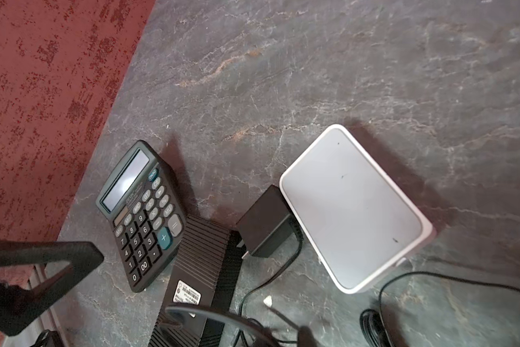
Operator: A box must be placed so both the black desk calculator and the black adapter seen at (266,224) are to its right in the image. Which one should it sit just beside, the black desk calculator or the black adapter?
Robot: The black desk calculator
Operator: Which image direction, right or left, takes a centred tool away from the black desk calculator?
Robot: Right
